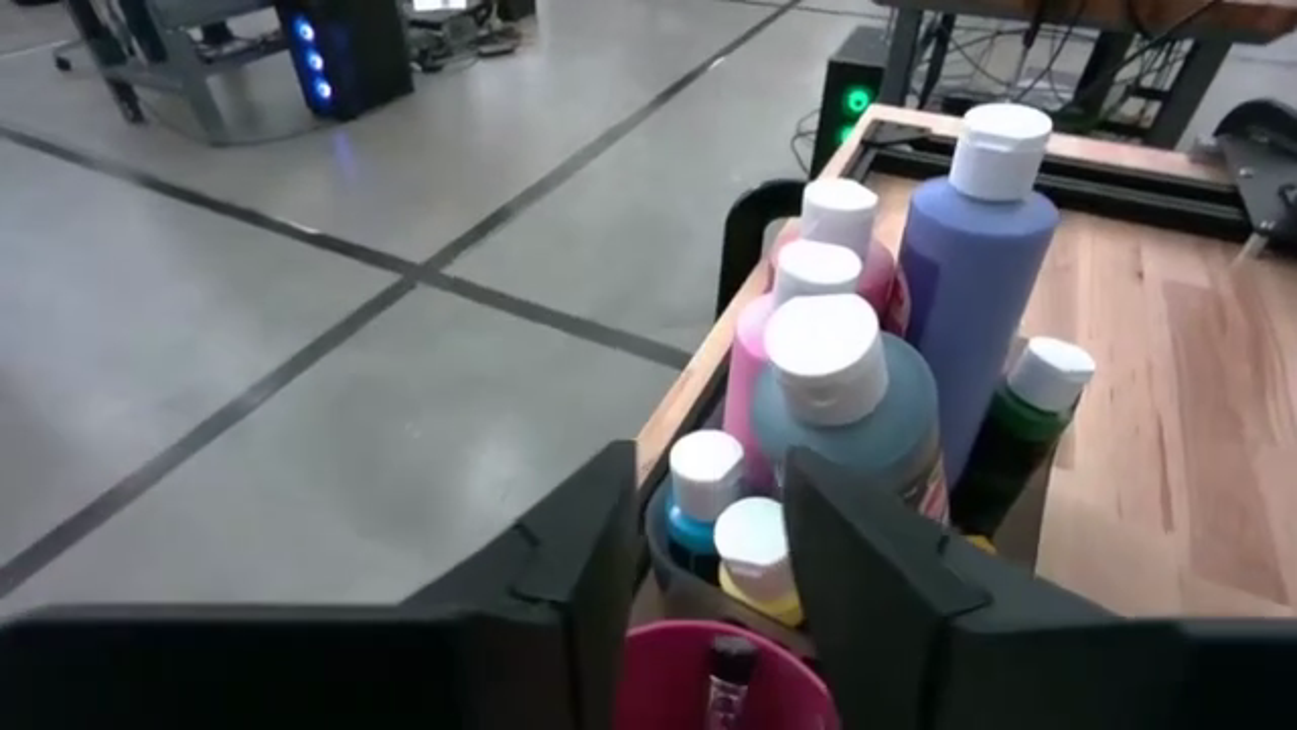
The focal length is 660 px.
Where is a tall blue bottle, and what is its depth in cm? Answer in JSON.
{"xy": [983, 222], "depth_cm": 22.2}
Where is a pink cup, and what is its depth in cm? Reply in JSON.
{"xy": [663, 660], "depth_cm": 16.3}
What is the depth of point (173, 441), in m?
1.535
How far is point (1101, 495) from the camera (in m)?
0.351
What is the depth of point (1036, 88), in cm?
249.0
